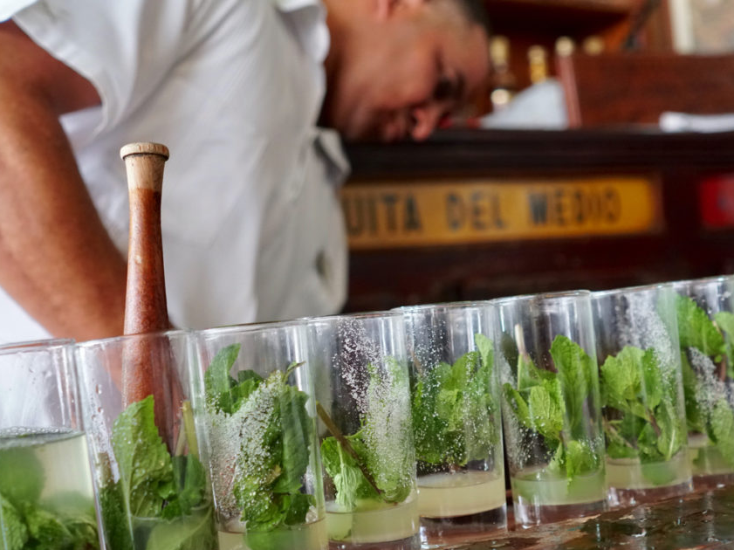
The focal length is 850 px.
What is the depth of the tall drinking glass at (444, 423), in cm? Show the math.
Edges: (444, 304), (469, 538)
True size: about 17.3 cm
Size in the image = sqrt((469 - 444)^2 + (538 - 304)^2) = 235 px
Distance = focal length * true size / size in the image = 850 * 17.3 / 235 = 62.6 cm
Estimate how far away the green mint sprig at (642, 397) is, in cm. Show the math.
Edges: (641, 347), (641, 464)
True size: about 9.6 cm
Size in the image = 464 - 347 = 117 px
Distance = focal length * true size / size in the image = 850 * 9.6 / 117 = 69.7 cm
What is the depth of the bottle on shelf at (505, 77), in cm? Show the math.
Edges: (502, 35), (502, 106)
True size: about 28.5 cm
Size in the image = 106 - 35 = 71 px
Distance = focal length * true size / size in the image = 850 * 28.5 / 71 = 341.2 cm
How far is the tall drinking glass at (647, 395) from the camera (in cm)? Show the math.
Edges: (632, 288), (651, 501)
True size: about 17.8 cm
Size in the image = sqrt((651 - 632)^2 + (501 - 288)^2) = 214 px
Distance = focal length * true size / size in the image = 850 * 17.8 / 214 = 70.7 cm
